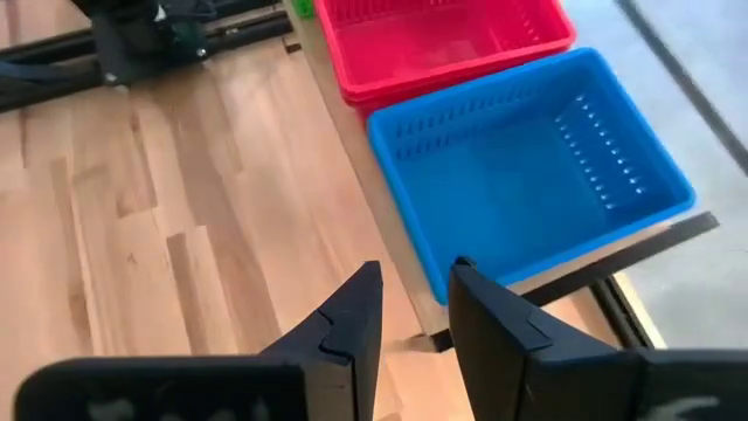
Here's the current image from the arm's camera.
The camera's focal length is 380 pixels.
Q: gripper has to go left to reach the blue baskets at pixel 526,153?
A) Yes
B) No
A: B
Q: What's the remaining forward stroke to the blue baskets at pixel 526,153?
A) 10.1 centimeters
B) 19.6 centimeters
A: B
